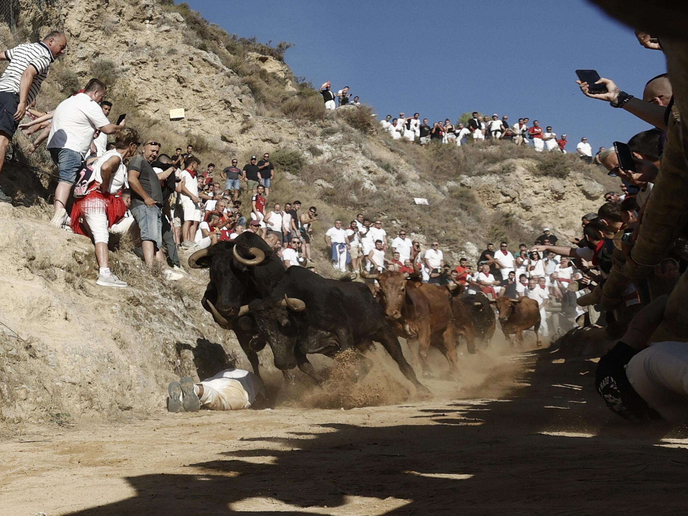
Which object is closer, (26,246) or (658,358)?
(658,358)

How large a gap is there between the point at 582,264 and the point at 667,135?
314 inches

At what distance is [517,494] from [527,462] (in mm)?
863

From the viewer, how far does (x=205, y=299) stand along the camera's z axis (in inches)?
393

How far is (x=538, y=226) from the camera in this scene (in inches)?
1733

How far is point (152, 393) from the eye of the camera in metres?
8.37

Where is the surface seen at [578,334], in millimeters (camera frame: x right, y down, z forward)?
(4623, 1516, 14321)

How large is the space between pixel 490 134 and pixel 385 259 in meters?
28.3

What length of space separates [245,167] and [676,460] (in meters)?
20.3

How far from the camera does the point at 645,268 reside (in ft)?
15.0

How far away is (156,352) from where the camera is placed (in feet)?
30.4

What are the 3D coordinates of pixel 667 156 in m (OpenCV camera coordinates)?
(1.16, -0.36, 2.59)

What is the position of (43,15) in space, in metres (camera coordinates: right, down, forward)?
(-10.00, -8.08, 23.96)

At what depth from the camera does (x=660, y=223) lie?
12.0ft

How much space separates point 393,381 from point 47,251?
4.87 meters

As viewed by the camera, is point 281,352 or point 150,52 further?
point 150,52

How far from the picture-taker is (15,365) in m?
7.16

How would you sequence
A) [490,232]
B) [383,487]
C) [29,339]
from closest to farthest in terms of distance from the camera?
[383,487] → [29,339] → [490,232]

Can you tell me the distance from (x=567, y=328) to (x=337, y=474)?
61.2ft

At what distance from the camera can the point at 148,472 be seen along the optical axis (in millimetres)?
4301

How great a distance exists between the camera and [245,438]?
5.66 meters

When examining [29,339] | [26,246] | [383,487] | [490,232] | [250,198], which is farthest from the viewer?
[490,232]

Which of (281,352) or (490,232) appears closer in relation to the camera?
(281,352)
